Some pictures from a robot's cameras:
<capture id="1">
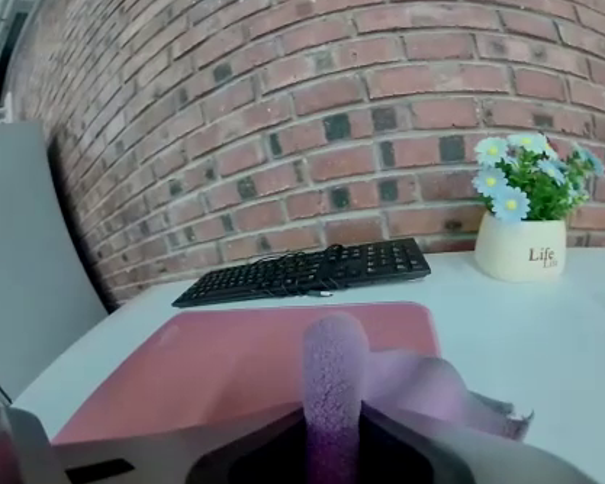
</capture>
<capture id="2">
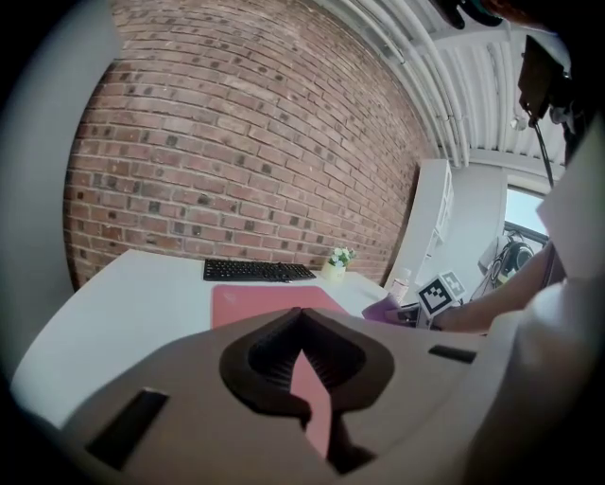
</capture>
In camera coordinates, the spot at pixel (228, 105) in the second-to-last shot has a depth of 0.402 metres.
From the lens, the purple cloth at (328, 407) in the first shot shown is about 0.072 metres away.
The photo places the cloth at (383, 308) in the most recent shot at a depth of 0.337 metres.
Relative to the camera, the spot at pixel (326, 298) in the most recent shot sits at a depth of 0.504 metres.
